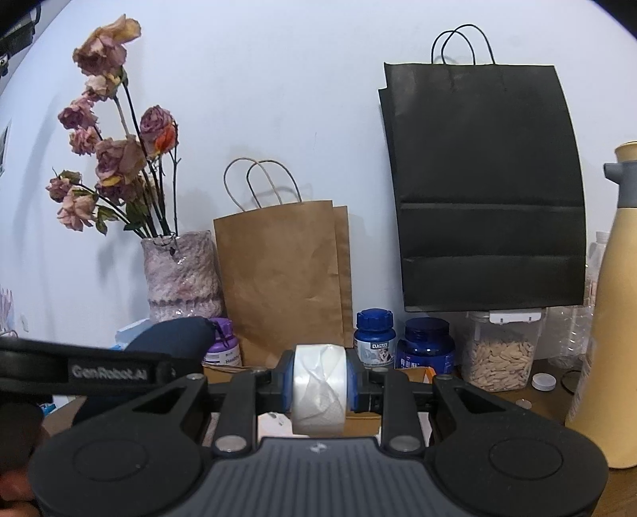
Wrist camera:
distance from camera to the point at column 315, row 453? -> 5.4 cm
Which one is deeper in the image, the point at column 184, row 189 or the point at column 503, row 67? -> The point at column 184, row 189
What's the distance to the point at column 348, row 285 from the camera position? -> 44.0 cm
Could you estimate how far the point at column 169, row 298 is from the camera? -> 42.0 cm
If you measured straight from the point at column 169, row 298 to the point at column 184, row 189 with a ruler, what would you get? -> 23.5 cm
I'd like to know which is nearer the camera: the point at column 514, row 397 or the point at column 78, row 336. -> The point at column 514, row 397
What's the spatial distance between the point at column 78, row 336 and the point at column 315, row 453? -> 106.5 cm
